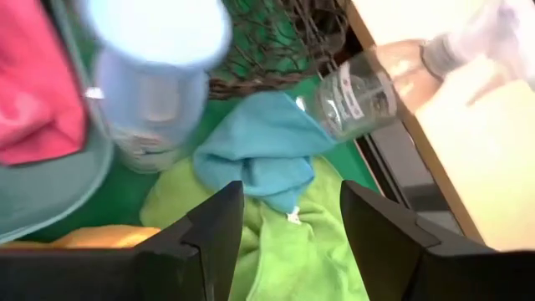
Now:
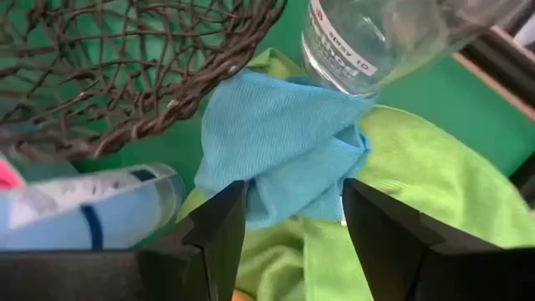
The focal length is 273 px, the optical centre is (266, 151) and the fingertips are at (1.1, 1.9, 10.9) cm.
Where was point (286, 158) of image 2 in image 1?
[282, 154]
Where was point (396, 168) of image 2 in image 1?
[320, 202]
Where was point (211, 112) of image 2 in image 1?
[250, 103]
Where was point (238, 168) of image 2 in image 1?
[249, 146]
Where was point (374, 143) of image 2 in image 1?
[315, 177]
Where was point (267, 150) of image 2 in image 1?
[271, 144]
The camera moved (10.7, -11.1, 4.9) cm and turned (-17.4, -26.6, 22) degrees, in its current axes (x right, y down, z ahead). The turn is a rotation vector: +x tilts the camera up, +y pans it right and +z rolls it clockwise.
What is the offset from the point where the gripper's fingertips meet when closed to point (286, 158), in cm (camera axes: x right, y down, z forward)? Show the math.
In image 1: (282, 154)
Lens distortion: small
With the camera's turn undone = (282, 154) rotated by (17.4, 26.6, -22) degrees = (407, 27)
Shift in y = 27 - 158 = -131 px
Pixels from centre = 27 - 151 = -124 px
Depth = (focal length * move down - pixels from centre * move ahead) / shift = (273 * (-11.1) - (-124) * 4.9) / (-131) = (-3030.3 - (-607.6)) / (-131) = -2422.7 / (-131) = 18.5 cm
Right of the camera = (x - centre x) * depth / focal length = (286 - 266) * 18.5 / 273 = 1.4 cm
Down from the camera = (y - centre y) * depth / focal length = (158 - 151) * 18.5 / 273 = 0.5 cm
Offset = (right, down, depth) - fingertips = (1.4, 0.5, 18.5) - (1.1, 1.9, 10.9) = (0.3, -1.4, 7.6) cm
Between the fingers? no
